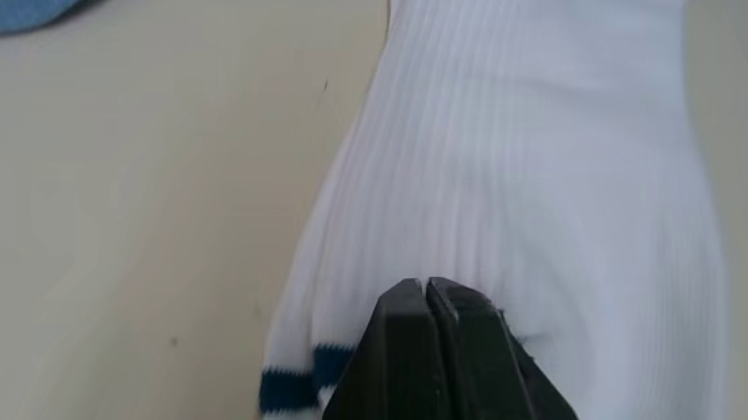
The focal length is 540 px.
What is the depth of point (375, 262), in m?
0.104
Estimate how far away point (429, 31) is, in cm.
14.4
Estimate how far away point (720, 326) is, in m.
0.110
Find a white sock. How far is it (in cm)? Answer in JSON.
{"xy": [517, 162], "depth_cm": 12.1}
